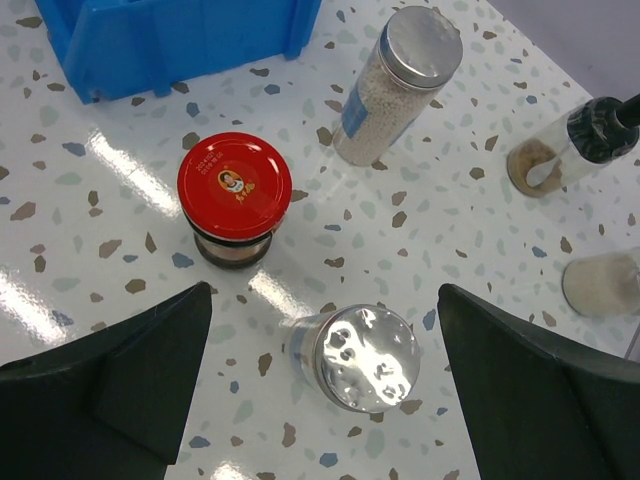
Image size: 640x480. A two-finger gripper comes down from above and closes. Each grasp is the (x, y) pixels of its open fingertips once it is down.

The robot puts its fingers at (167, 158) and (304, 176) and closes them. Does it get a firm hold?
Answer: Yes

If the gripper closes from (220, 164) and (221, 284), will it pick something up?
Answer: No

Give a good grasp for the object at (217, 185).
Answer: [[164, 196], [302, 204]]

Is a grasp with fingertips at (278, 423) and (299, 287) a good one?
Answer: No

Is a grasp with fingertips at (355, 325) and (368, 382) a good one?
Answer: No

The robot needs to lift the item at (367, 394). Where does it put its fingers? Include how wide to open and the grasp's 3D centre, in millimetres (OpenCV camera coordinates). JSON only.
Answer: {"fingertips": [[342, 424], [362, 292]], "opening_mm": 78, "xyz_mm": [15, 66, 237]}

